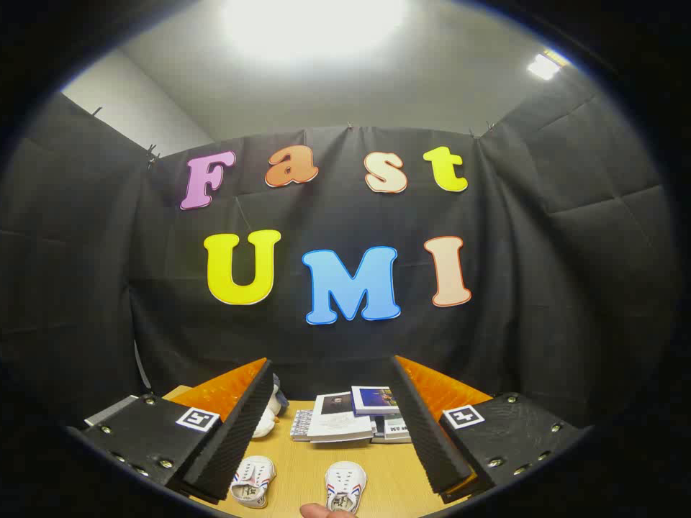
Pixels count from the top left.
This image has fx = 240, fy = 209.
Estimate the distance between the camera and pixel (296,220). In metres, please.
0.821

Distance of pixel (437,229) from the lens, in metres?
0.827

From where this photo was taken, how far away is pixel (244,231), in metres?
0.815

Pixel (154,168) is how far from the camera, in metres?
0.858

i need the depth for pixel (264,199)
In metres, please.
0.834

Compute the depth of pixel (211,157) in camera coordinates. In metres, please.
0.865

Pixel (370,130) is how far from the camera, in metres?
0.904

